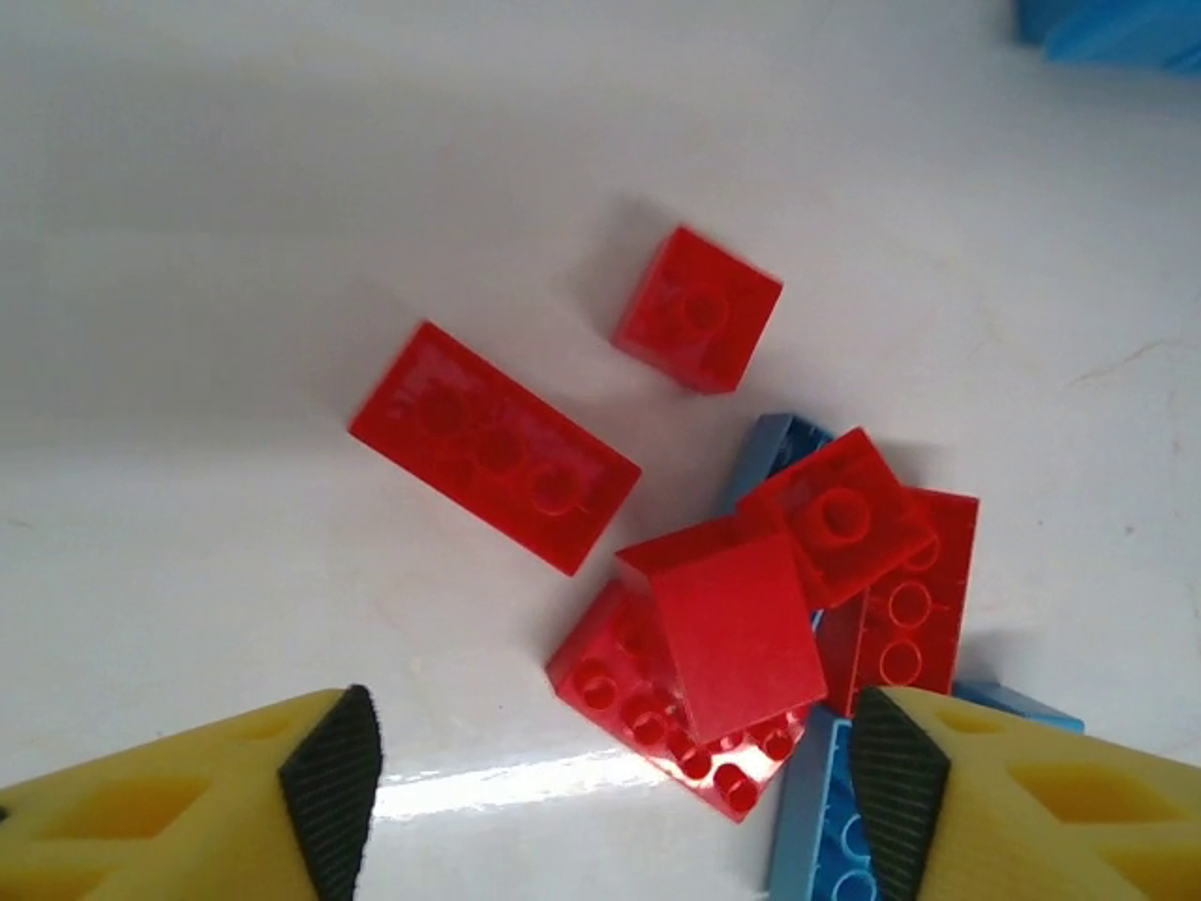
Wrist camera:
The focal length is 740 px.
Operator: If the camera swivels sideways, in which direction, left or right, is the light blue lego at pixel (819, 853) lost before it is ever centred?
Robot: left
Operator: From the camera's view, the space between the light blue lego at pixel (819, 853) and the red lego at pixel (447, 417) lies on which side of the light blue lego at pixel (819, 853), right or left?
Robot: left
Operator: If someone said the red lego at pixel (447, 417) is to the right of the blue brick at pixel (781, 440) in this photo, would they be wrong?
Robot: yes
